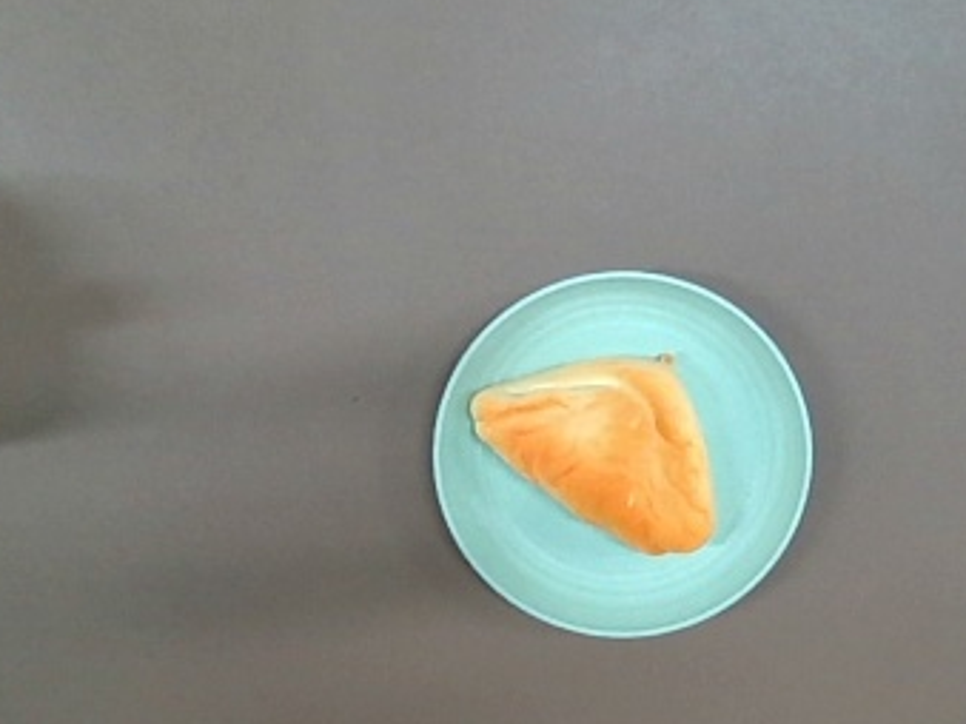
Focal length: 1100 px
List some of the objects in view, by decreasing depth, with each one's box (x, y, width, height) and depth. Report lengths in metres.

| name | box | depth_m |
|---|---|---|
| light green plate | [433, 271, 379, 367] | 0.604 |
| golden bread pastry | [470, 356, 245, 200] | 0.554 |

